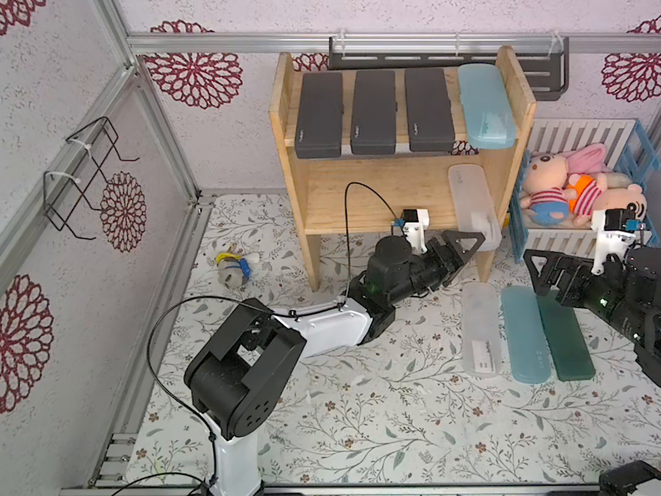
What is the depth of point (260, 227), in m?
1.167
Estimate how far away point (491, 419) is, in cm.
86.3
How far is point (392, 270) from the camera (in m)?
0.689
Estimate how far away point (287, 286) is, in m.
1.053
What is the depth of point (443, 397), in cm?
88.5
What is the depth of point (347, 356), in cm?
94.1
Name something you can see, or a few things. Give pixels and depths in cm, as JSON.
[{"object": "plush doll blue pants", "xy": [546, 201], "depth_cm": 106.7}, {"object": "grey plush toy keychain", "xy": [234, 271], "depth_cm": 101.8}]
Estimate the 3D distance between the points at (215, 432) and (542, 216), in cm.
80.9
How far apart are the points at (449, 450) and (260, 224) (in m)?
0.695
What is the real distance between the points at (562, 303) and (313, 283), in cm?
56.9
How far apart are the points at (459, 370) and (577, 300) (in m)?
0.364
